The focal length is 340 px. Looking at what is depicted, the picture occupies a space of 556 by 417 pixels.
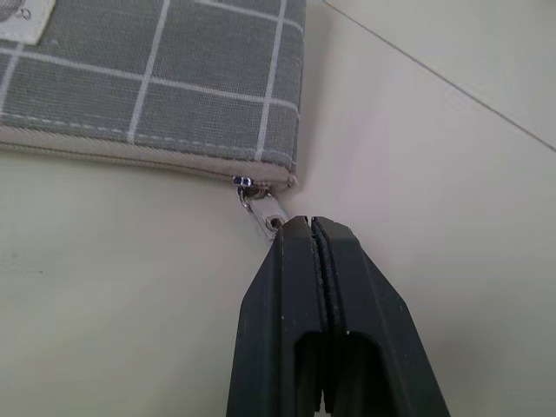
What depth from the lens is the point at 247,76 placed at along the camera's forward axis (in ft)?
0.356

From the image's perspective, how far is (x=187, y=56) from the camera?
10.8 centimetres

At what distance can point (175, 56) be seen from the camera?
0.353 ft

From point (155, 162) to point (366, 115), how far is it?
0.265 ft

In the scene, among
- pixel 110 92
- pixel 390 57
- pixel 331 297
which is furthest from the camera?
pixel 390 57

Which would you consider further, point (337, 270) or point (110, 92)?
point (110, 92)

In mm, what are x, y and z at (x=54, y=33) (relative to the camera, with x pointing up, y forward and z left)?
(54, 104, 67)

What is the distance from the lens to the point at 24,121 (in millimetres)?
94

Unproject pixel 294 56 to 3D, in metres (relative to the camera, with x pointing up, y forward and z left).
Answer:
(0.050, 0.113, -0.007)

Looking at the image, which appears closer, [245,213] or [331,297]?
[331,297]

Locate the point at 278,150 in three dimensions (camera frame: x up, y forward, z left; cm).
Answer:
(1.7, 10.2, -0.1)

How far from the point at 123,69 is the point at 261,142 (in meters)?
0.047

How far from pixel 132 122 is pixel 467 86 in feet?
0.452

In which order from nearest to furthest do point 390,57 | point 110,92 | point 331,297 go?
point 331,297 → point 110,92 → point 390,57

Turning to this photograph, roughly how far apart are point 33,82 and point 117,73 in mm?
23

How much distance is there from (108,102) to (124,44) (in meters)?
0.022

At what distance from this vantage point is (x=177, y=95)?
0.103 meters

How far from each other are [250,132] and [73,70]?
55 millimetres

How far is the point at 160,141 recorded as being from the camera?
0.323ft

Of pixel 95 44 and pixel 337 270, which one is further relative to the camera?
pixel 95 44

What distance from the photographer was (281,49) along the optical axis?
0.113 metres

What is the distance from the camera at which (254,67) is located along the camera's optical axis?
0.110m

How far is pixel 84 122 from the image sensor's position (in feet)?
0.314
